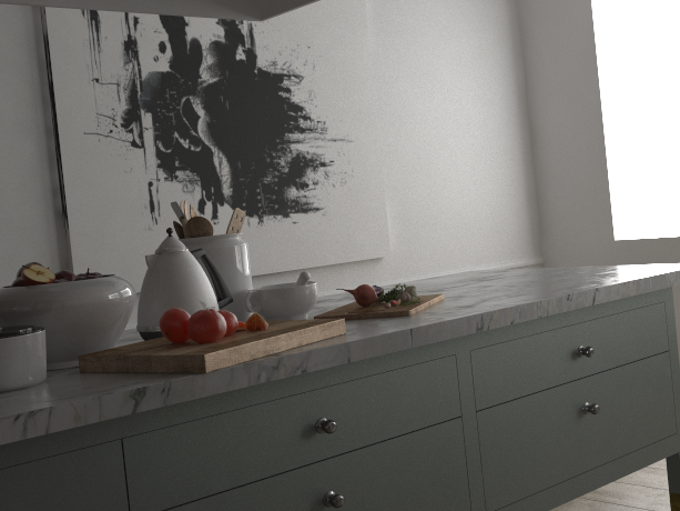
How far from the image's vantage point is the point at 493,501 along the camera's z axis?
2122 mm

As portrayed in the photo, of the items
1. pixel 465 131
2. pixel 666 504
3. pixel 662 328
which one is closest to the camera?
pixel 662 328

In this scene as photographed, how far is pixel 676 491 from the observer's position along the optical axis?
2.64 metres

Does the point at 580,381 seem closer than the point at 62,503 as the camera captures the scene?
No

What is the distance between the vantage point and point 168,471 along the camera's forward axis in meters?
1.60

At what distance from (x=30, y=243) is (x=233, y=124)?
0.96 metres

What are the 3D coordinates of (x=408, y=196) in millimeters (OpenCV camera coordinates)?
(324, -280, 4625)

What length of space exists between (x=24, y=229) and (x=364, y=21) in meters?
1.85

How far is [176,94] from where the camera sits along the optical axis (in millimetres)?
3764

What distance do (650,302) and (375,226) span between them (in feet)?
6.52

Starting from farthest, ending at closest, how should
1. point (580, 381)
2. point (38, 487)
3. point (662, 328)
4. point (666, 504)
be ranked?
1. point (666, 504)
2. point (662, 328)
3. point (580, 381)
4. point (38, 487)

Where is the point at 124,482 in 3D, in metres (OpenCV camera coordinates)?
(-0.34, 0.36, 1.55)

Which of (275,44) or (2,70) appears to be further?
(275,44)

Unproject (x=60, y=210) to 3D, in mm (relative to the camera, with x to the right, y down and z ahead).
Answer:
(-988, -159, 3482)

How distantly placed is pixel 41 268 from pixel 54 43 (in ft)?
6.14

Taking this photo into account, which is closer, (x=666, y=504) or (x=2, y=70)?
(x=666, y=504)

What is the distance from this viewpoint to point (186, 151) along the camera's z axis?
3786 millimetres

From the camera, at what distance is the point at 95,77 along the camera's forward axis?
11.6 feet

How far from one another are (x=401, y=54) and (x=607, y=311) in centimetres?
248

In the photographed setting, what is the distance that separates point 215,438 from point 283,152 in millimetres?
2535

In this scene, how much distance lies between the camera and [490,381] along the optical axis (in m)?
2.13

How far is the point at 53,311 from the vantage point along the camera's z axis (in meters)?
1.72

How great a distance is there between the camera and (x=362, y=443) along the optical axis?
1.88 m
